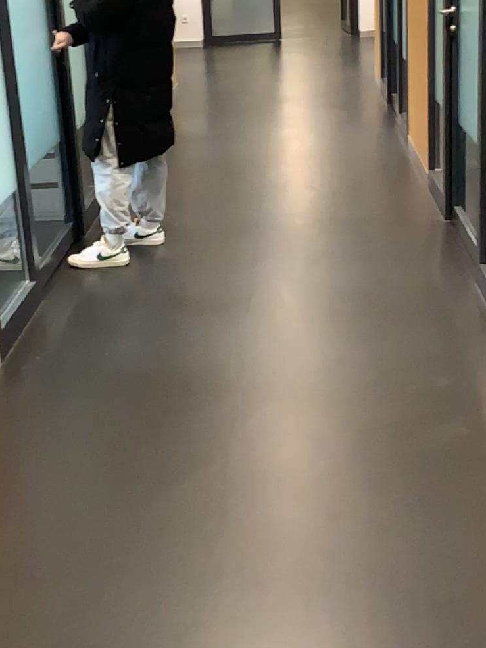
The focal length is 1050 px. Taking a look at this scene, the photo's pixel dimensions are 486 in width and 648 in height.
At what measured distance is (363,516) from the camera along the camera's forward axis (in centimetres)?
275

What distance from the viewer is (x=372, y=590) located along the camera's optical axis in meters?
2.46

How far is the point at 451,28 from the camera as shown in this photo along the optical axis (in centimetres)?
485

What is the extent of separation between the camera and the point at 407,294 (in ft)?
13.9

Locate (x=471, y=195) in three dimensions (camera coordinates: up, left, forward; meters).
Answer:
(0.57, -1.02, 4.66)

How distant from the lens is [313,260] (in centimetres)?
465

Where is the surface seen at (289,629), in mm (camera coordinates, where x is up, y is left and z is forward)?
(-654, -98, 2351)

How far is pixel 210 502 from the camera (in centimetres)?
285

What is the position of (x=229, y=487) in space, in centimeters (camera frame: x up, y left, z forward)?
(-44, 4, 292)

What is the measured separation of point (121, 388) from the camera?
3.53 metres

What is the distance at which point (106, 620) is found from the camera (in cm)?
241

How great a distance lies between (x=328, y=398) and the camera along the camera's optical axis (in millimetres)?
3389
